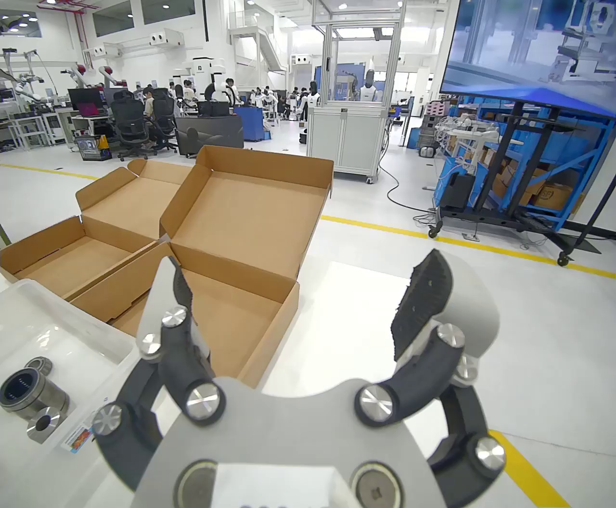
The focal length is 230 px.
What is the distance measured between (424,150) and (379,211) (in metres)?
2.754

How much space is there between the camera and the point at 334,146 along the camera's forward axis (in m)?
2.776

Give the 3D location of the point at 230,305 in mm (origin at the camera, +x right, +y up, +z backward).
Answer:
(-134, -120, -449)

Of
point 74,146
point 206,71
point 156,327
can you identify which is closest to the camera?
point 156,327

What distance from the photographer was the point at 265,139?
5003 millimetres

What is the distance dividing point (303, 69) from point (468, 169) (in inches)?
222.98

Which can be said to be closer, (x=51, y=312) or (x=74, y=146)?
(x=51, y=312)

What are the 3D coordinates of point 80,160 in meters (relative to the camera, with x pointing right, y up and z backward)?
(-3.524, 1.356, -3.534)

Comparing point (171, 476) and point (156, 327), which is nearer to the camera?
point (171, 476)

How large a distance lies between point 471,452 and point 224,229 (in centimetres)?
48.8

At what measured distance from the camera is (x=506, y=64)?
4.297 ft

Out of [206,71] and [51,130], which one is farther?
[51,130]

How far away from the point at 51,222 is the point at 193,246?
2.410 meters

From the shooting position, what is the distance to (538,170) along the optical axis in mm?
2076

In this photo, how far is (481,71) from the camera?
1379mm

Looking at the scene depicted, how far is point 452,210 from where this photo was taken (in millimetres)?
2018

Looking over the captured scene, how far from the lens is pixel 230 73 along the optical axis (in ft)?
18.592

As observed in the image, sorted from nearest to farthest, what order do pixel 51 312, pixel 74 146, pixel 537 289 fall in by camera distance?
pixel 51 312, pixel 537 289, pixel 74 146

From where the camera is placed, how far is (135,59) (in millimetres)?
5350

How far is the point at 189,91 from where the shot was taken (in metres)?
3.305

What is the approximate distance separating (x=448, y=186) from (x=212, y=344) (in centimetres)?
224.6

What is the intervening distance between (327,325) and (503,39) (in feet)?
6.692

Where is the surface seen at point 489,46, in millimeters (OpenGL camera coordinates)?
(1204, 1245, -1288)
